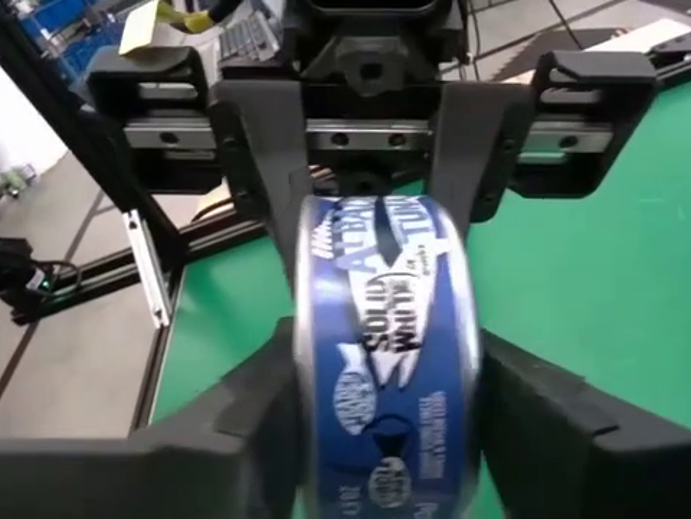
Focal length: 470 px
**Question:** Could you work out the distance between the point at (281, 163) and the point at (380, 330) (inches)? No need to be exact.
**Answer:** Approximately 3 inches

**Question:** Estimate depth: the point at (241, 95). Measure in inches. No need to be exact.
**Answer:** Approximately 6 inches

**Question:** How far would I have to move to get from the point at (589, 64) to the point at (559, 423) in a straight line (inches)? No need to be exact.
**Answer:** Approximately 5 inches

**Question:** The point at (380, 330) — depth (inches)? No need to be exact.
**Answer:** Approximately 3 inches

